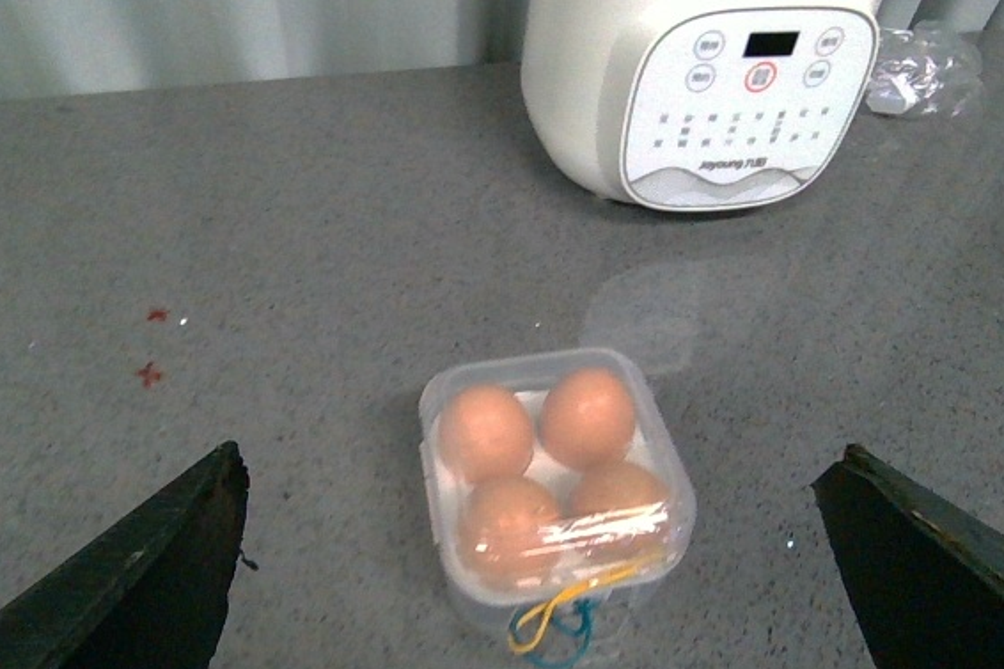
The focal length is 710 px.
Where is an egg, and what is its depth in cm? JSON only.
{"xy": [588, 421], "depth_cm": 30.0}
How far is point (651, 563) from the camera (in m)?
0.27
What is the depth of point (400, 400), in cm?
37.4
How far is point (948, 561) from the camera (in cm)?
7.6
